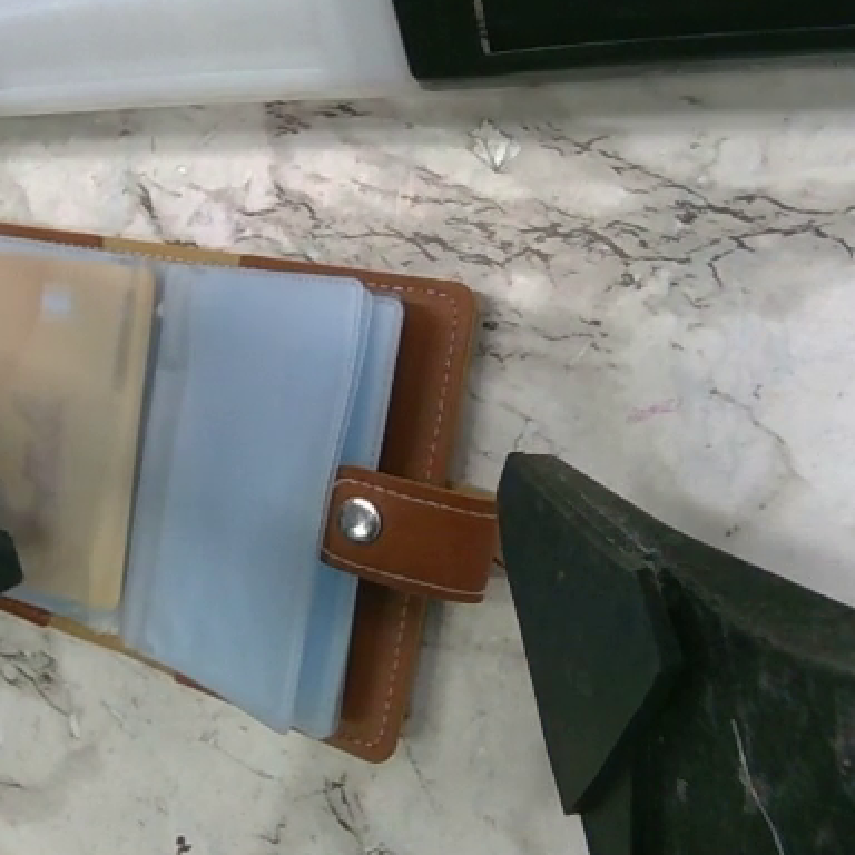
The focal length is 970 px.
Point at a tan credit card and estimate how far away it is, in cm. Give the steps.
Location: (59, 306)
Endpoints: (31, 585), (69, 258)
Apparent size = sqrt((69 - 31)**2 + (585 - 258)**2) = 329 px
Physical size ~ 8.6 cm
Depth = focal length * physical size / apparent size = 970 * 8.6 / 329 = 25.4 cm
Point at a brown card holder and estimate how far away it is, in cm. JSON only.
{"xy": [426, 559], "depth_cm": 19.1}
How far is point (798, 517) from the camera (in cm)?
18.1
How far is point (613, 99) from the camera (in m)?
0.20
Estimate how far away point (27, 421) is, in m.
0.25
